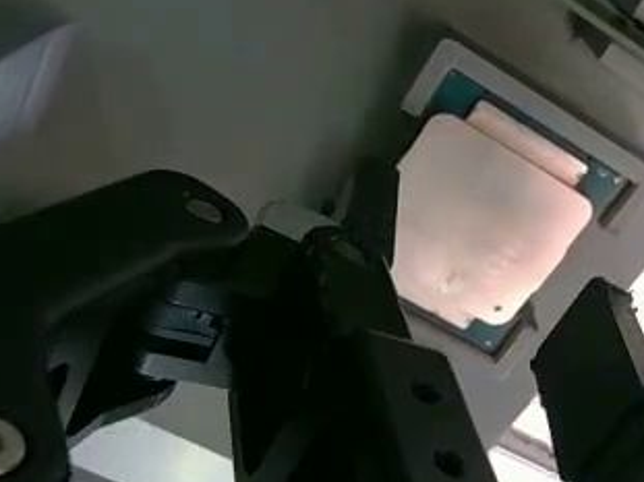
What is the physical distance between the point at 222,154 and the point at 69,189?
0.038 meters

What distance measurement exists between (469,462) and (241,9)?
128mm

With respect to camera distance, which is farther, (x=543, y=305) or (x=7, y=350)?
(x=543, y=305)

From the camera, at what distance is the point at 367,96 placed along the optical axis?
18.5 centimetres

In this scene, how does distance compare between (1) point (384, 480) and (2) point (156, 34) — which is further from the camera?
(2) point (156, 34)

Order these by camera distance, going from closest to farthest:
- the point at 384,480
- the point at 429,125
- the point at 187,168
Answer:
the point at 384,480
the point at 429,125
the point at 187,168

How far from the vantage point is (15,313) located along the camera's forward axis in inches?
3.17

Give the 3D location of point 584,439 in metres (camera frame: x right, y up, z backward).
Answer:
(0.043, -0.032, -0.127)

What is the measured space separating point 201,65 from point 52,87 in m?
0.034

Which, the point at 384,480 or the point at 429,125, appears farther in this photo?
the point at 429,125

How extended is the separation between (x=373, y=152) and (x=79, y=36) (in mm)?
68

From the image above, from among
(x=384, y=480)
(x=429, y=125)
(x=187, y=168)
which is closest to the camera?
(x=384, y=480)

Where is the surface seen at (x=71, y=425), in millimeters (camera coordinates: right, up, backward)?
(-29, -22, -100)

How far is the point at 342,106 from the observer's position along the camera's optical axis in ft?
0.611

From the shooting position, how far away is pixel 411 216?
0.180 m

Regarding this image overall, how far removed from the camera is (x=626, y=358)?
12.7cm

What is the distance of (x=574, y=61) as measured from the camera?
175 millimetres

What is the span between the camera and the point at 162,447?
243mm

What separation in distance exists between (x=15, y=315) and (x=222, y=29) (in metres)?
0.115

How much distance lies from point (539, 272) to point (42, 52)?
0.116 m

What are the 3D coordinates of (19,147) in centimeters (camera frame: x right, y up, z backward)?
(-6.9, 2.1, -20.0)

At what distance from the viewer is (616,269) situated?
0.639 ft

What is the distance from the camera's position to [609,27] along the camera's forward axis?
0.145 m
